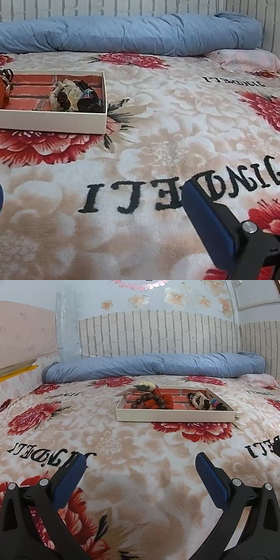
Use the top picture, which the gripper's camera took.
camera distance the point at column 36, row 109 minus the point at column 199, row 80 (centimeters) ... -27
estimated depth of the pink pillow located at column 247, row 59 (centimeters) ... 88
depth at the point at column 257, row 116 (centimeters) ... 44
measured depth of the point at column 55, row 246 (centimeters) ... 16
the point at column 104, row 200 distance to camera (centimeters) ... 22
